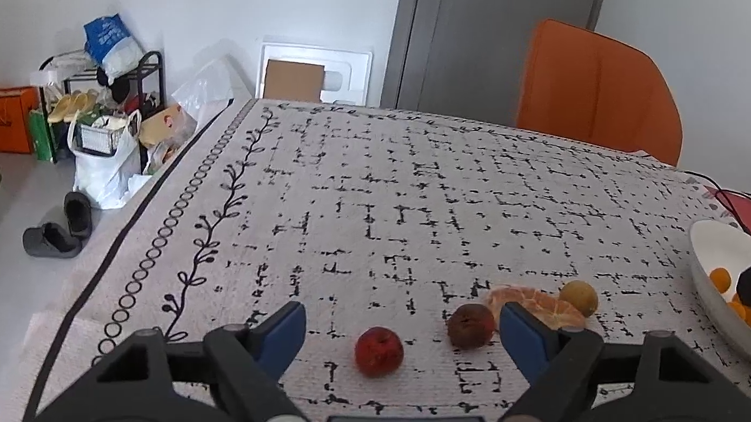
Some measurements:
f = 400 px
<question>Estimate depth: the orange at pixel <722, 275>. I need it in millimetres. Leave out the unit.</question>
<answer>277</answer>
<question>How wide do my fingers need to spread to hold the small dark red fruit at pixel <377, 348> in millimetres? Leave out the unit.</question>
<answer>24</answer>
<question>If I drew a straight line from the orange at pixel <722, 275> to the white plate at pixel <719, 243>, how long would it be in millimetres? Leave out the unit.</question>
<answer>69</answer>
